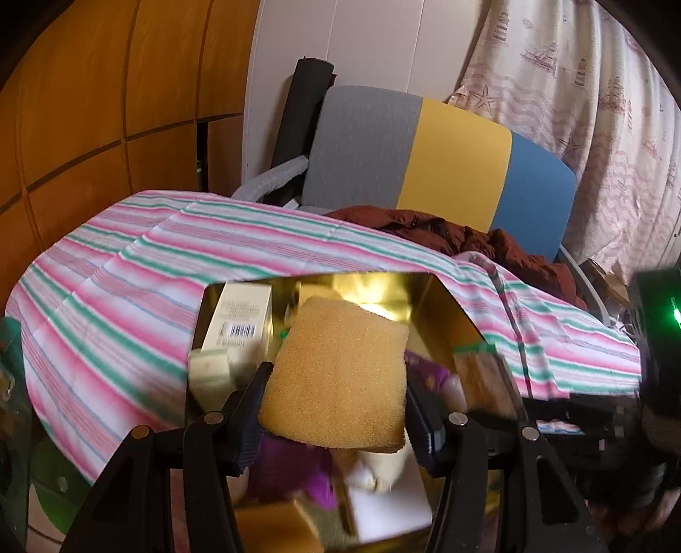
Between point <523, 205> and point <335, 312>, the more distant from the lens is point <523, 205>.
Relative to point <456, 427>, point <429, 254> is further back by 15 inches.
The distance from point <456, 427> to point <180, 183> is 43 inches.
